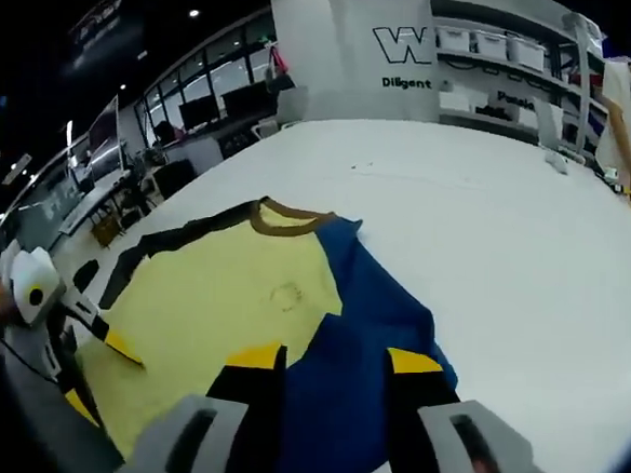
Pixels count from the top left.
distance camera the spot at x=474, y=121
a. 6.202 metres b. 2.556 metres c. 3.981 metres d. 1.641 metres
d. 1.641 metres
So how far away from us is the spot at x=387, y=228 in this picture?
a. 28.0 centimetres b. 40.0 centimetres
a. 28.0 centimetres
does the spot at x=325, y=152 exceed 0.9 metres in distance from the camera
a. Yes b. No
b. No
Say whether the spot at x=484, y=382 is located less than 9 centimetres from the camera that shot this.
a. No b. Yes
a. No
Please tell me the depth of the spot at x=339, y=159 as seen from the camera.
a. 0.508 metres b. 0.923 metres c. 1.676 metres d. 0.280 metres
a. 0.508 metres
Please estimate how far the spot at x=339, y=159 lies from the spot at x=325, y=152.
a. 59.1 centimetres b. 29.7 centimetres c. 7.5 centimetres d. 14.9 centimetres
c. 7.5 centimetres
